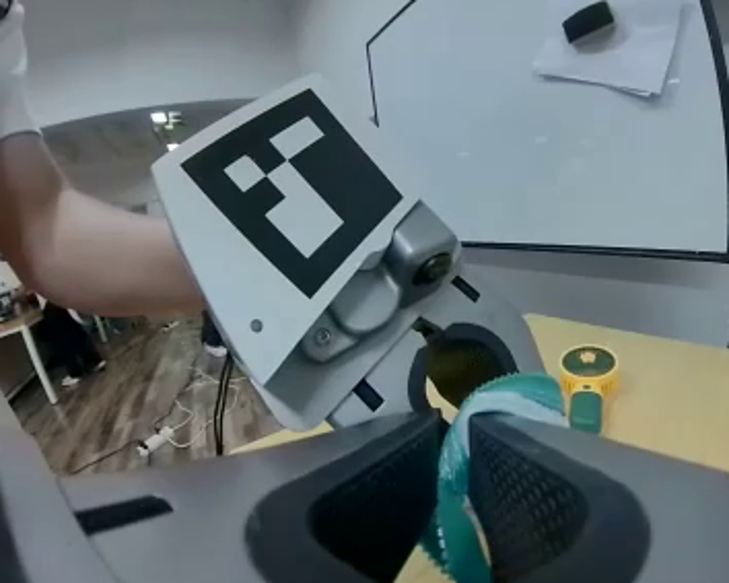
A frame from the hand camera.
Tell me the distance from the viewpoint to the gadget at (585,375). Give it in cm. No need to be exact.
29 cm
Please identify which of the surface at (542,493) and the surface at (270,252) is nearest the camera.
the surface at (542,493)
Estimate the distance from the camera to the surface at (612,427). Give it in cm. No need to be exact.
25 cm
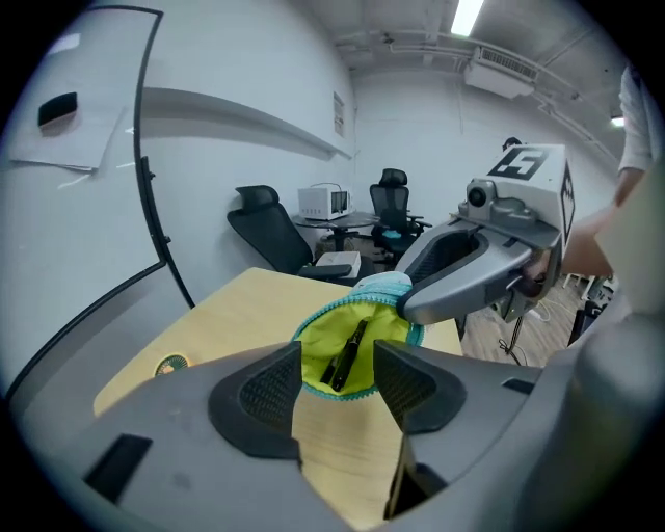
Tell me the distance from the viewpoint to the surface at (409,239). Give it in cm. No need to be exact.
166 cm
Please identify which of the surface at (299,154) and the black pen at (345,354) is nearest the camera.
the black pen at (345,354)
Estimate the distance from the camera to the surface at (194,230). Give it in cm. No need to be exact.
64 cm
